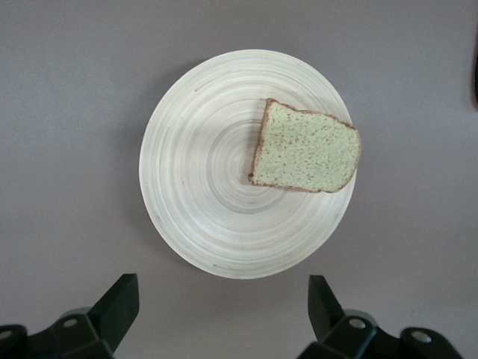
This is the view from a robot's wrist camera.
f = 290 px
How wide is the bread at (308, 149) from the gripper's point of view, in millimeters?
Best guess: 142 millimeters.
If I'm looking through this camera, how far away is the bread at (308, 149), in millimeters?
398 millimeters from the camera.
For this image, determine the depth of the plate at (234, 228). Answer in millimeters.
The camera is 413 millimeters from the plate at (234, 228).
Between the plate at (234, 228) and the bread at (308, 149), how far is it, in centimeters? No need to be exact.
roughly 15 centimeters
